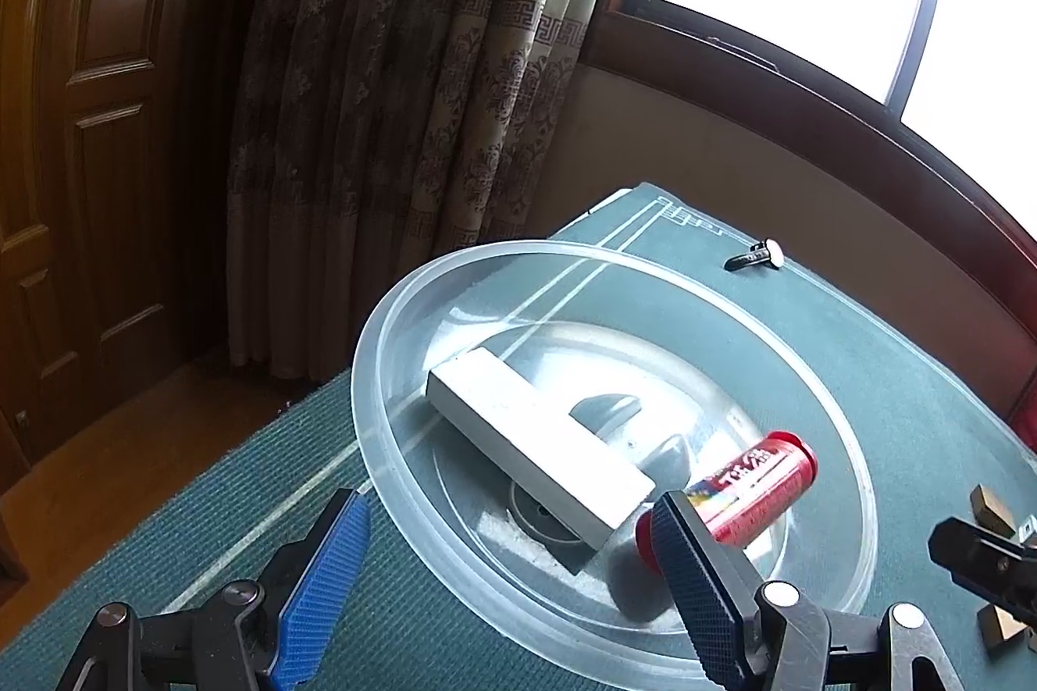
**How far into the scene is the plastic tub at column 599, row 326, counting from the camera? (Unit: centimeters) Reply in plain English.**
The range from the camera to the plastic tub at column 599, row 326 is 26.1 centimeters.

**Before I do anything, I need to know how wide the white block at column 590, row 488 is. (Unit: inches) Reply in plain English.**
To fit around the white block at column 590, row 488, the fingers should spread 1.2 inches.

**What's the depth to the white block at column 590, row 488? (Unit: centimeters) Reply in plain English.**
Seen from the camera, the white block at column 590, row 488 lies at a depth of 15.0 centimeters.

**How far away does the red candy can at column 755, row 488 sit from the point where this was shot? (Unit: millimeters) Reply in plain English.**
The distance from the camera to the red candy can at column 755, row 488 is 152 millimeters.

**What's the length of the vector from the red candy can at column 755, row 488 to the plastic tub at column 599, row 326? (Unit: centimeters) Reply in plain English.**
The direct distance between the red candy can at column 755, row 488 and the plastic tub at column 599, row 326 works out to 13.3 centimeters.

